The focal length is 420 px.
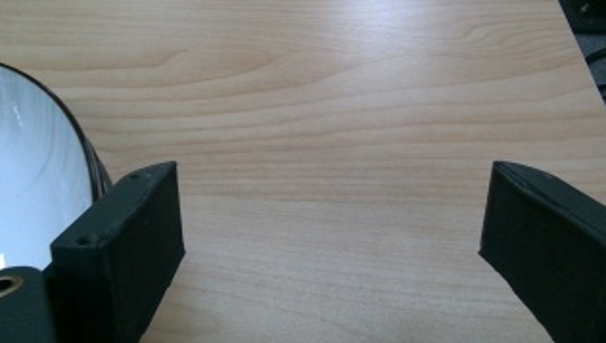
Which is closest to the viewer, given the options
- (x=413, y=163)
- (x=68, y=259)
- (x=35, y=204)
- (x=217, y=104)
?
(x=68, y=259)

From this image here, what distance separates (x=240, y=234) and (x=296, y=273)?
0.025 metres

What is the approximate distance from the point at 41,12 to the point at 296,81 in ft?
0.536

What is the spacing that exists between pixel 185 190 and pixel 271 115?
0.050 meters

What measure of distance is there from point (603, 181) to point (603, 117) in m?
0.035

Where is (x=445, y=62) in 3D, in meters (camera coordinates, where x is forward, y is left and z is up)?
(0.201, -0.069, 0.053)

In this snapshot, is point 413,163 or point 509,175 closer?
point 509,175

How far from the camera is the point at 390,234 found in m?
0.152

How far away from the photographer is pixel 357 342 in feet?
0.433

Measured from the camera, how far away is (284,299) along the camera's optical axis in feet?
0.460

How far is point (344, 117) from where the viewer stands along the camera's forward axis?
0.184 meters

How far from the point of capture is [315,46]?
211 millimetres

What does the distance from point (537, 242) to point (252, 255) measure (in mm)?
96

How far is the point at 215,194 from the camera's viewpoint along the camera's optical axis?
0.164 meters

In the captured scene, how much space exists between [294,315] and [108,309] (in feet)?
0.263

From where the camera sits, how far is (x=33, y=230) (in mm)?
123

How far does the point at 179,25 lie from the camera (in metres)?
0.225

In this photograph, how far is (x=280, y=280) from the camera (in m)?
0.144

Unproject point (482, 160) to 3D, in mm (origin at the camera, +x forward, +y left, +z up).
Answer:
(169, -72, 5)

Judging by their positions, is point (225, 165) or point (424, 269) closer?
point (424, 269)

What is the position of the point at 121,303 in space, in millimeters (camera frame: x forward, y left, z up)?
(68, 30, -22)

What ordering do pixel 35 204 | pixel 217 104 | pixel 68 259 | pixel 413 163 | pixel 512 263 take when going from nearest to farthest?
1. pixel 68 259
2. pixel 512 263
3. pixel 35 204
4. pixel 413 163
5. pixel 217 104

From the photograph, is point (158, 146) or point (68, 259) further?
point (158, 146)
